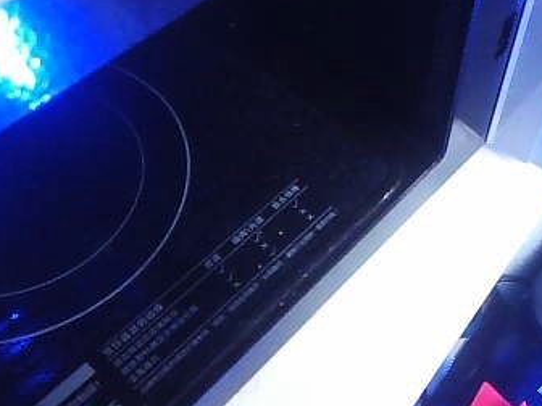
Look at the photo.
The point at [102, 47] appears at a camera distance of 5.6 in.
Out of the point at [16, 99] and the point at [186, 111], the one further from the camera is the point at [186, 111].
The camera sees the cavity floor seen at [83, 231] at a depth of 14.1 in.
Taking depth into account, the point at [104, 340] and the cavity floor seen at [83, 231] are 2.3 in apart.
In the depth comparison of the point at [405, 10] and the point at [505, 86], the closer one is the point at [405, 10].
